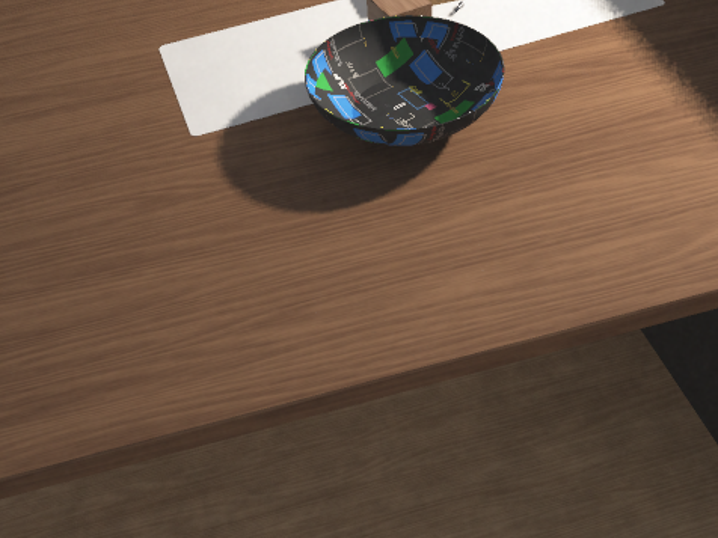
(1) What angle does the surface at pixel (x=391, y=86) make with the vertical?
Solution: 88 deg.
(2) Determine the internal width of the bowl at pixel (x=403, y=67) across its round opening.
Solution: 22 cm.
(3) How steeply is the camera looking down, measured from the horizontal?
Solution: 48 deg.
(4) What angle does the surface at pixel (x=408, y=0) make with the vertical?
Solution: 89 deg.
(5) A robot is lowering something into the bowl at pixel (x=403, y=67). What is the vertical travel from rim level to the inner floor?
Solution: 6 cm.
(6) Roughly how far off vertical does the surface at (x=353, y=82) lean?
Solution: 57 deg.
